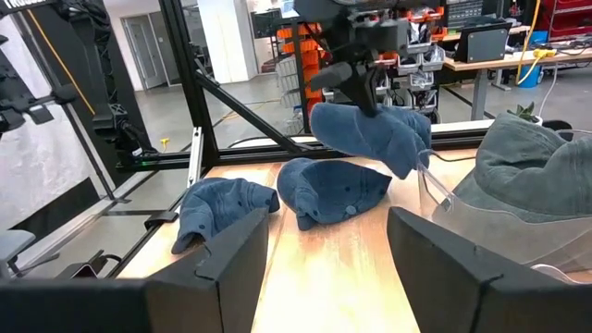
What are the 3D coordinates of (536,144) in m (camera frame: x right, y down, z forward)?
(0.310, -0.030, 0.385)

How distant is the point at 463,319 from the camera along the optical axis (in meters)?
0.064

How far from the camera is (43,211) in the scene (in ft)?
6.708

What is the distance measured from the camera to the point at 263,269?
95 mm

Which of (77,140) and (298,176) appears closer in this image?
(298,176)

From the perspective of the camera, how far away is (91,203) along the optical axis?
2.428m

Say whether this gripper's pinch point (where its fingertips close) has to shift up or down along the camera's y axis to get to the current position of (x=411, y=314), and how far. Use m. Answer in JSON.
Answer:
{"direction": "down", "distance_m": 0.138}

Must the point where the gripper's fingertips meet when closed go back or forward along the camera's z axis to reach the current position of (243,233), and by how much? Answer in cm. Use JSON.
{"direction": "back", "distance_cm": 2.8}

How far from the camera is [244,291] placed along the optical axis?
0.251ft

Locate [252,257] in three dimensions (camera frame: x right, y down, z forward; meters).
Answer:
(-0.012, 0.025, 0.082)

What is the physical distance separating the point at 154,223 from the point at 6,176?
2.004 meters

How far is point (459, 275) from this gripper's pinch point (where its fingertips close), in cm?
5.1

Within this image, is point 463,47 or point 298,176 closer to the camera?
point 298,176

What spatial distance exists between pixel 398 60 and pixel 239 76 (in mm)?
3754

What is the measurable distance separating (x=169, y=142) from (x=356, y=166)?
11.024 ft

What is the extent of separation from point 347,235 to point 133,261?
0.334 meters

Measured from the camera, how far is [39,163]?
6.694ft

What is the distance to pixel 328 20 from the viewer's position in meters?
0.389

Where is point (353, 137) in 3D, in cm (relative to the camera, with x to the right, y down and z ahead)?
(8.4, -4.6, 44.8)

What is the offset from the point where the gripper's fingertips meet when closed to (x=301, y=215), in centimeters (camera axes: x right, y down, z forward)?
(-0.5, 5.3, 34.7)

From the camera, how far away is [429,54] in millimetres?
2030

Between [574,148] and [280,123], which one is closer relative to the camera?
[574,148]

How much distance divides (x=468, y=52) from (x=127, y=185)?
3.018m

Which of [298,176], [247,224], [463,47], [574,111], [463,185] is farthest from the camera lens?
[574,111]

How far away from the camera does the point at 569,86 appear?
135.37 inches

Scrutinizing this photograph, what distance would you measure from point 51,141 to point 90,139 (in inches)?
12.62

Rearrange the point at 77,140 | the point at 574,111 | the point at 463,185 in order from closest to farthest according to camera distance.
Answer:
1. the point at 463,185
2. the point at 77,140
3. the point at 574,111
